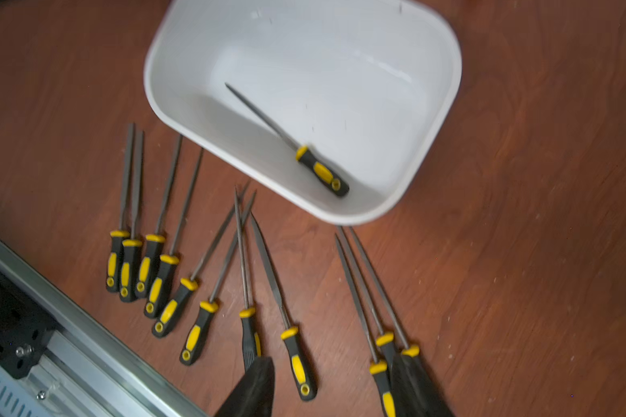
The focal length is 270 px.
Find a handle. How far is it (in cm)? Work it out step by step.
Location: (327, 175)
Endpoints: (298, 150), (346, 194)
Size in the image = √((346 - 298)² + (194 - 150)²) = 65 px
Real size ≈ 6.0 cm
Depth = focal length · real size / size in the image = 270 · 6.0 / 65 = 24.9 cm
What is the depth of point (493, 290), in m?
0.243
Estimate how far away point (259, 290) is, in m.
0.272
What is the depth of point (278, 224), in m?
0.272
